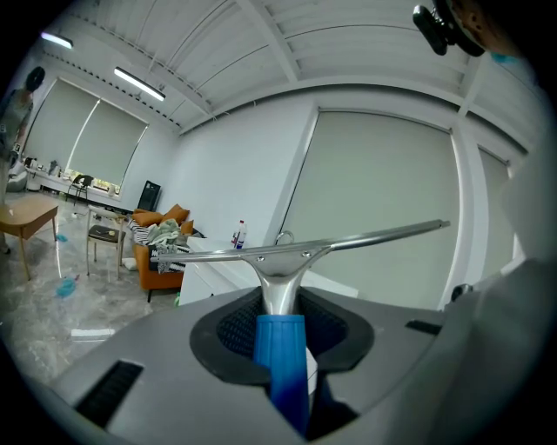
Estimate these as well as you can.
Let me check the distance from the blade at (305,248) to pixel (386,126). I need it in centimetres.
Around 168.9 centimetres
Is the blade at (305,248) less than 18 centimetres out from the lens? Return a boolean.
True
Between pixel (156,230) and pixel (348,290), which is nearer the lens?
Pixel (348,290)
